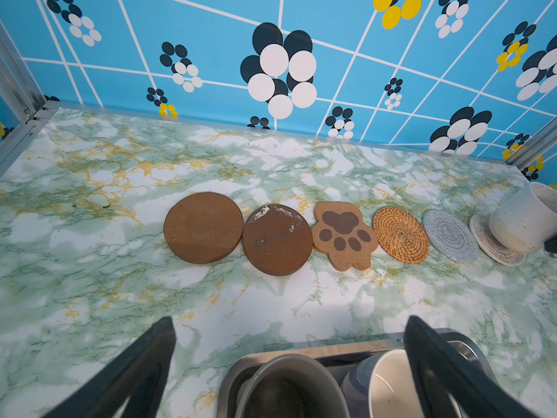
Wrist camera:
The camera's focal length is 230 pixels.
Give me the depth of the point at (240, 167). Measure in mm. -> 441 mm
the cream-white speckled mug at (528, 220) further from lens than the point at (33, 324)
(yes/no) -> Yes
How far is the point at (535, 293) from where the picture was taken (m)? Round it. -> 0.40 m
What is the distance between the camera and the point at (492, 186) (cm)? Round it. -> 55 cm
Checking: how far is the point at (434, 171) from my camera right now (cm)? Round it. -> 54 cm
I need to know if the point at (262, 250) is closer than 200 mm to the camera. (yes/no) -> No
